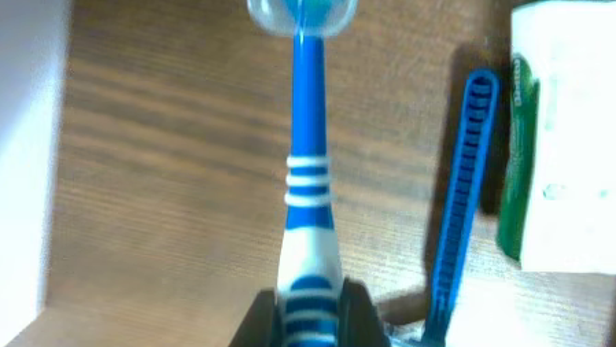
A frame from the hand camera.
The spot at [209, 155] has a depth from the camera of 174 millimeters.
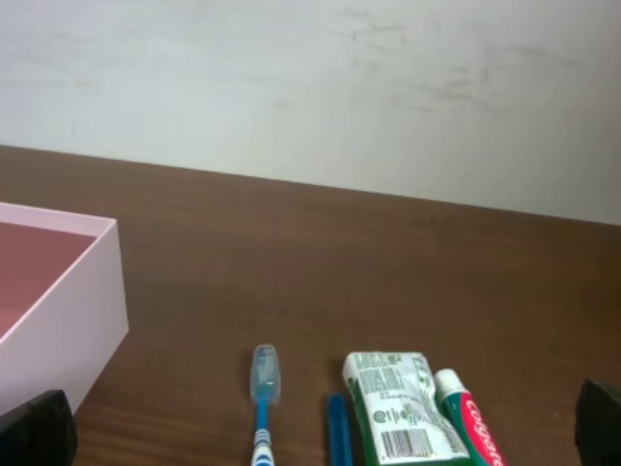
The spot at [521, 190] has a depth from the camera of 607 millimeters.
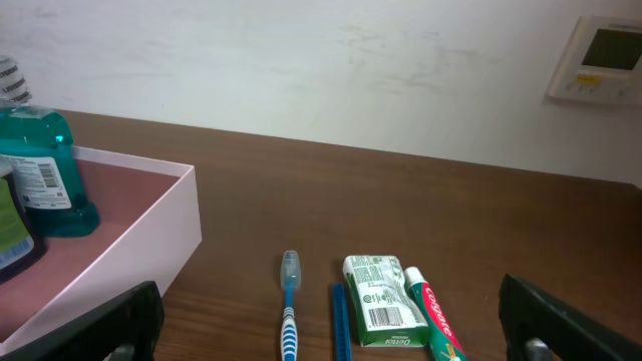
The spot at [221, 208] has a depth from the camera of 413 millimeters.
